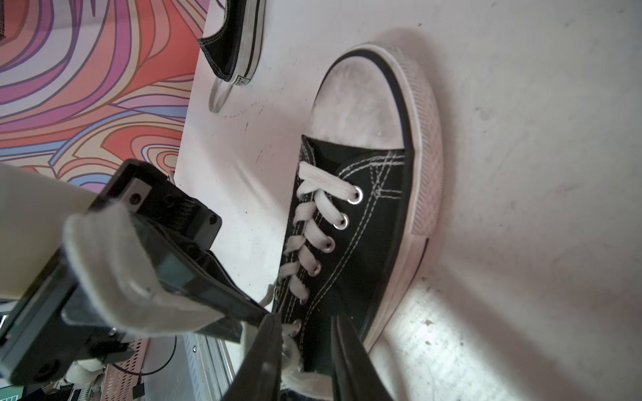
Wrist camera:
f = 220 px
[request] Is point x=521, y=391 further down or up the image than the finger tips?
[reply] down
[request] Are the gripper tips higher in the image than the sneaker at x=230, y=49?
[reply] no
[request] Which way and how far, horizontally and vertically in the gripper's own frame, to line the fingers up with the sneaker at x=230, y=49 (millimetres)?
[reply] 96 mm to the left, 118 mm up
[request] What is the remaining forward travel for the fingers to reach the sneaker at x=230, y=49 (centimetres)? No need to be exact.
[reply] 25 cm
